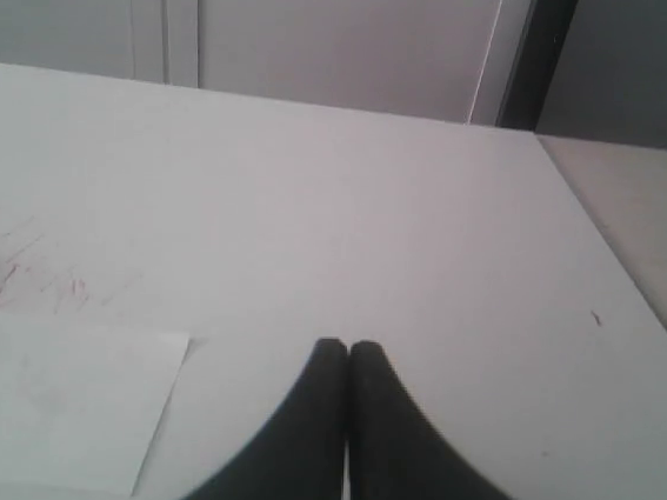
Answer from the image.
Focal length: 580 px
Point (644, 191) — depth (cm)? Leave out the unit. 60.2
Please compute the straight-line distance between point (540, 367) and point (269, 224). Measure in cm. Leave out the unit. 23.8
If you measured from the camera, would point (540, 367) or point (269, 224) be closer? point (540, 367)
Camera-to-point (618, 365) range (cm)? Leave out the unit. 38.3
